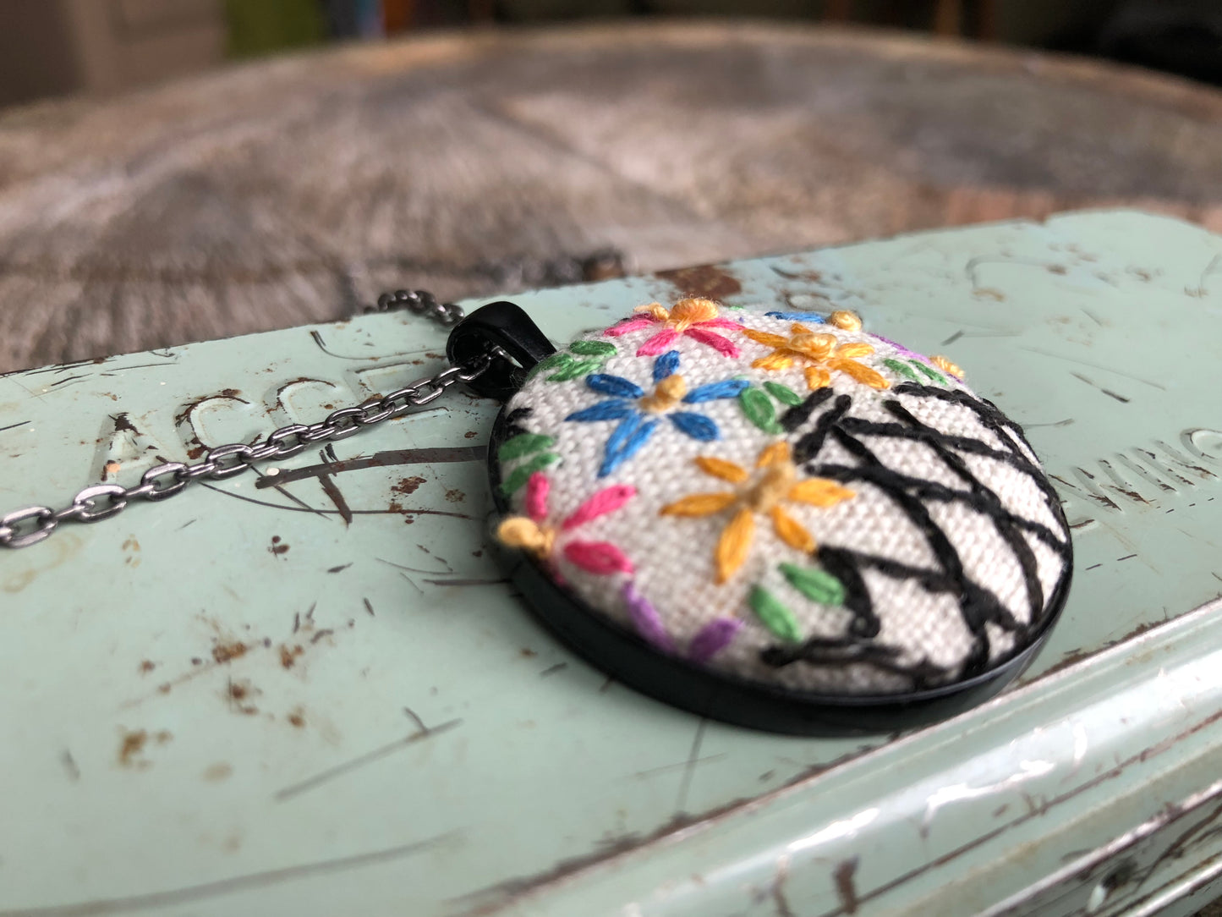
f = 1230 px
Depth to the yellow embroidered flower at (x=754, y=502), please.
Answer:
Roughly 2.4 inches
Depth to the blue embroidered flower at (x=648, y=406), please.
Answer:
Roughly 2.7 inches
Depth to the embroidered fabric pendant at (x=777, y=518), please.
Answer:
Roughly 2.4 inches
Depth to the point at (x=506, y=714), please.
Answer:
Roughly 2.4 inches
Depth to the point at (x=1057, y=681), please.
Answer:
Roughly 2.6 inches
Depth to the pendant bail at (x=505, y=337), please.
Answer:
Roughly 3.1 inches
